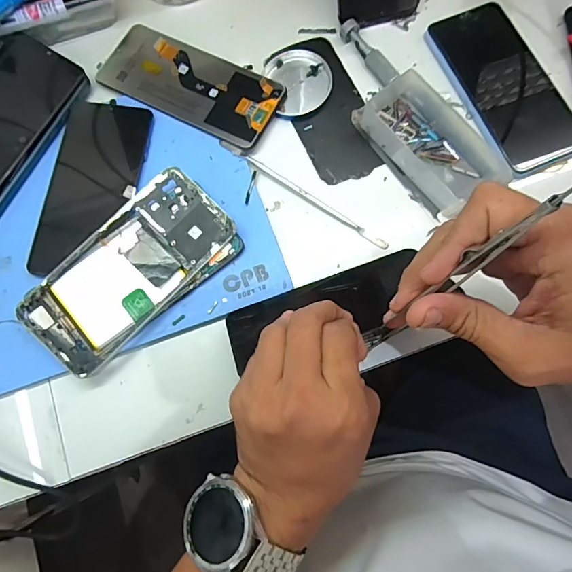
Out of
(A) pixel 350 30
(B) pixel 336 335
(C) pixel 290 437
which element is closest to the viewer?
(C) pixel 290 437

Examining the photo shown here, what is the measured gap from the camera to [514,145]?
56.0 cm

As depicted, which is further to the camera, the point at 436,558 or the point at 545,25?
the point at 545,25

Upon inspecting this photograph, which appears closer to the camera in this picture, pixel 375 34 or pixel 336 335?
pixel 336 335

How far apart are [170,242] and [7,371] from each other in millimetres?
159

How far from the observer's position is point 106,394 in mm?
308

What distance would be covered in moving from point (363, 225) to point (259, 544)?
0.243m

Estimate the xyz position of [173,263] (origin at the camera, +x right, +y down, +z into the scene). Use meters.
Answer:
(-0.086, -0.017, 0.309)

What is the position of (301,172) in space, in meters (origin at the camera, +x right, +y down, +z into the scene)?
(0.014, -0.099, 0.352)

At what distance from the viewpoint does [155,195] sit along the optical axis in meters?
0.315

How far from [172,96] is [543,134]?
1.531 ft

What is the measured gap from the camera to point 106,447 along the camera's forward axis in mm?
298

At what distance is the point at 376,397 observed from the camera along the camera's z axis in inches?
10.34

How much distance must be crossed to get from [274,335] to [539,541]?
234 mm

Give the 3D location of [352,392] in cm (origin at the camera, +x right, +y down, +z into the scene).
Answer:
(3.4, 5.5, 20.9)

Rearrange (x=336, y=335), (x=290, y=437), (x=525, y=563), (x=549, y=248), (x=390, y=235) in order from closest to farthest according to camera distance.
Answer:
(x=549, y=248) < (x=290, y=437) < (x=336, y=335) < (x=525, y=563) < (x=390, y=235)

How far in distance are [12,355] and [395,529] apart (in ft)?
1.047

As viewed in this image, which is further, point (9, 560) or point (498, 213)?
point (9, 560)

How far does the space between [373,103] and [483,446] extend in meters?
0.379

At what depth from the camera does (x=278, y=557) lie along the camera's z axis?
8.86 inches

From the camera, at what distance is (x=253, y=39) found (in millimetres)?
391

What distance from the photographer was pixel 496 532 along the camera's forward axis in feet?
0.911

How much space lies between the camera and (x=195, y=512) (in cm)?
23.7
